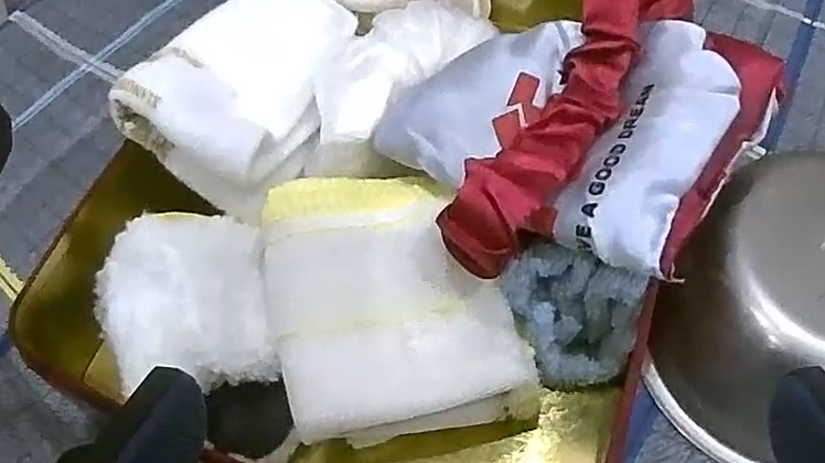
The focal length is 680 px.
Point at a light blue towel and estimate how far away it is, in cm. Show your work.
Pixel: (576, 307)
Endpoints: (506, 300), (636, 338)
Apparent size = √((636 - 506)² + (338 - 300)²) = 135 px
Actual size ≈ 3.8 cm
Depth = focal length × actual size / apparent size = 680 × 3.8 / 135 = 19.1 cm
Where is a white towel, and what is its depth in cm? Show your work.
Pixel: (392, 342)
Endpoints: (377, 180), (416, 431)
Apparent size = √((416 - 377)² + (431 - 180)²) = 254 px
Actual size ≈ 6.9 cm
Depth = focal length × actual size / apparent size = 680 × 6.9 / 254 = 18.5 cm
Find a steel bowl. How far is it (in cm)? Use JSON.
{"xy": [814, 257], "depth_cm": 18.9}
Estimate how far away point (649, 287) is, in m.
0.174
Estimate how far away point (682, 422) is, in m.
0.197
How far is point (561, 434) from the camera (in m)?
0.193
